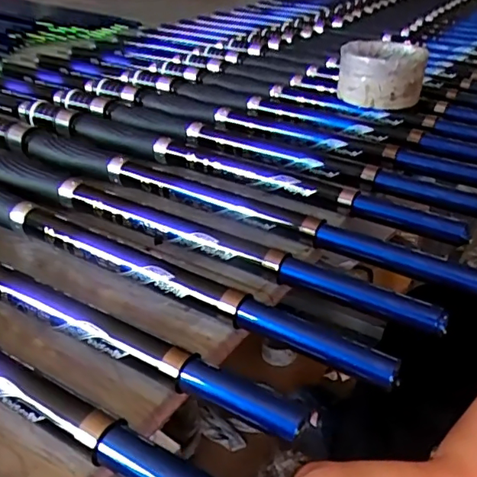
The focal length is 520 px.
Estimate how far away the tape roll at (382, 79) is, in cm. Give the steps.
Opposite edges: (338, 75), (424, 75)
Actual span ≈ 8.7 cm
Span in the image = 424 - 338 = 86 px
Distance from the camera = focal length × actual span / span in the image = 520 × 8.7 / 86 = 52.6 cm
